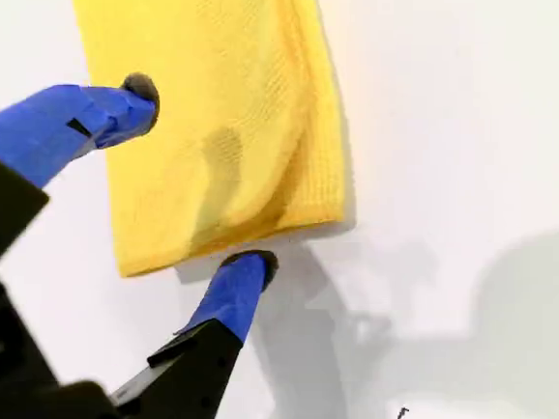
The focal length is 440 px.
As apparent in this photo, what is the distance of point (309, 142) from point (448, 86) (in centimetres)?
5.1

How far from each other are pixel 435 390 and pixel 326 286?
2.06 inches

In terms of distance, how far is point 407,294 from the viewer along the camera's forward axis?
0.151 m

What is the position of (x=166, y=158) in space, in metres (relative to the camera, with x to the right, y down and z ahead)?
(-0.056, -0.025, 0.221)

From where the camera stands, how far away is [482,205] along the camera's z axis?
0.134 m

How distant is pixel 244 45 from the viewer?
0.181 metres

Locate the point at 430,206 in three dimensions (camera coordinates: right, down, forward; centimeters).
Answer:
(5.0, -0.1, 14.3)

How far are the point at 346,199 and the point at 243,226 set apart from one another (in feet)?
0.149

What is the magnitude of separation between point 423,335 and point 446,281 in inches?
0.84

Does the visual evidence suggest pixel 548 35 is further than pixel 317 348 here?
No

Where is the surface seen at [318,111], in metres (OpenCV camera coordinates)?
(0.014, -0.036, 0.159)

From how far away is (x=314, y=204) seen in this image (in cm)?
16.1

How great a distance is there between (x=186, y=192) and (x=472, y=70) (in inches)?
5.31

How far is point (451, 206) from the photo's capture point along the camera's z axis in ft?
0.458

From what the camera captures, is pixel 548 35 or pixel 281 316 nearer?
pixel 548 35

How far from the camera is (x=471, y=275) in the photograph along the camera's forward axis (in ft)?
0.451

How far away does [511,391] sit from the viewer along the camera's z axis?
0.134m

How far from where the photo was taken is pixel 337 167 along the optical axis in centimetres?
15.7

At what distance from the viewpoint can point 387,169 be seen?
0.151m
